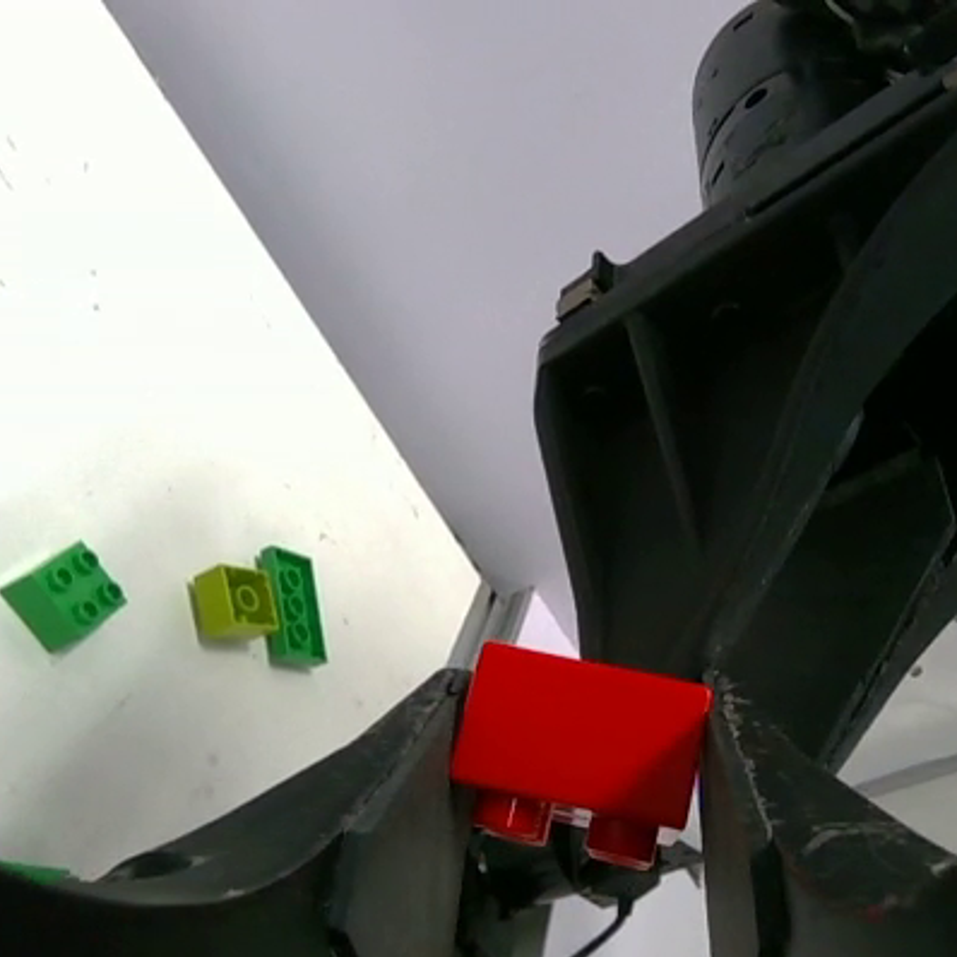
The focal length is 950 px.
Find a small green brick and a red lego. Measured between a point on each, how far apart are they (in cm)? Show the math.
Small green brick: at (68, 595), depth ~ 37.2 cm
Red lego: at (566, 734), depth ~ 12.3 cm
Offset in the image plane ~ 21.3 cm
Depth offset = 37.2 - 12.3 = 24.9 cm
Straight-line distance = sqrt(offset in the image plane**2 + depth offset**2) = sqrt(21.3**2 + 24.9**2) = 32.8 cm
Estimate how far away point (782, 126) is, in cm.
19.9
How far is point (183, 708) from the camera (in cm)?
43.1
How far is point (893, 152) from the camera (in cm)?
14.4
